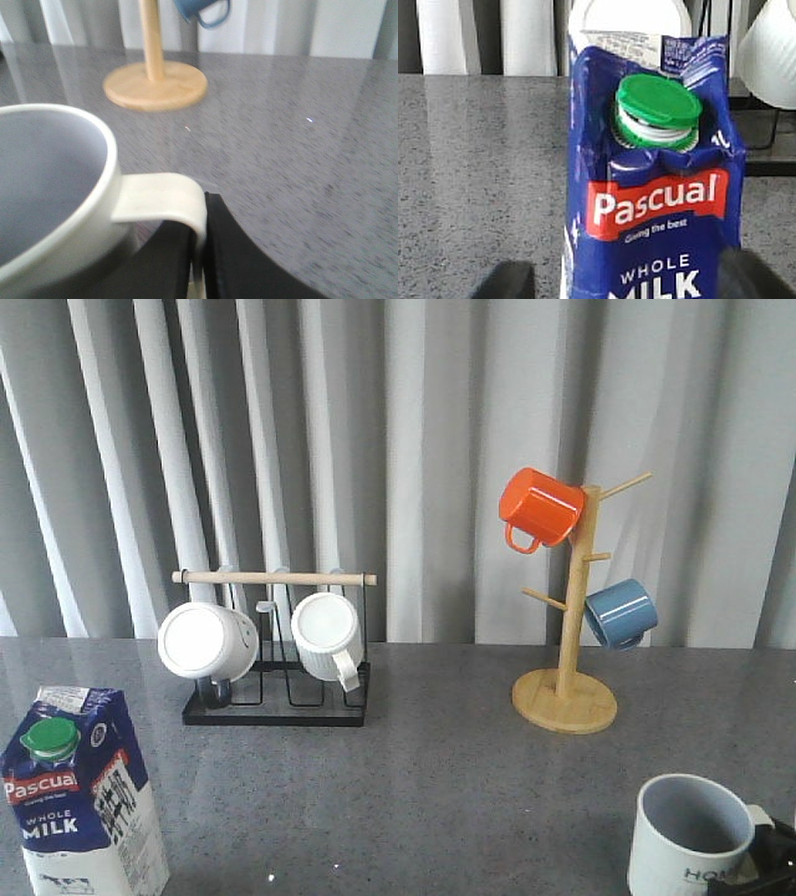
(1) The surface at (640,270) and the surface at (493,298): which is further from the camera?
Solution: The surface at (640,270)
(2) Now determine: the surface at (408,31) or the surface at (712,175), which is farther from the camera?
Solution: The surface at (408,31)
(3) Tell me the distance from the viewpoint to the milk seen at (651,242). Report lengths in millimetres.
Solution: 237 mm
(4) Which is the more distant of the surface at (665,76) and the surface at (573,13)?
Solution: The surface at (573,13)
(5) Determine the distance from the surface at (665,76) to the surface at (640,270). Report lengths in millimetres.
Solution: 72 mm
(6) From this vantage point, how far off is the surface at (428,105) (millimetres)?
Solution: 664 mm
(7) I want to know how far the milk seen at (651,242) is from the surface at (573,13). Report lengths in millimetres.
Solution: 272 mm
